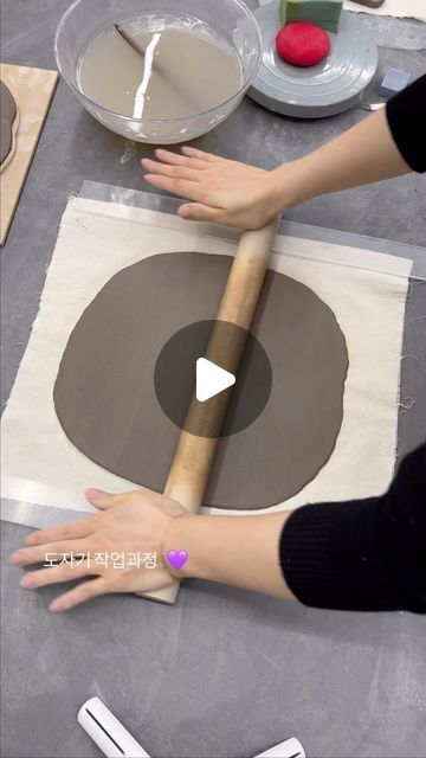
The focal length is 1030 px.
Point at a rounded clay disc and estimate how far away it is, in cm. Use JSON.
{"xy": [136, 411], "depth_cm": 106.0}
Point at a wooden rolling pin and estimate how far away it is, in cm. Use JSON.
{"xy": [228, 358], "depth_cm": 106.6}
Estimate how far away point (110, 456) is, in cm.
104.3
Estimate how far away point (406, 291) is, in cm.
113.4
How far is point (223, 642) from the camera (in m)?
0.99
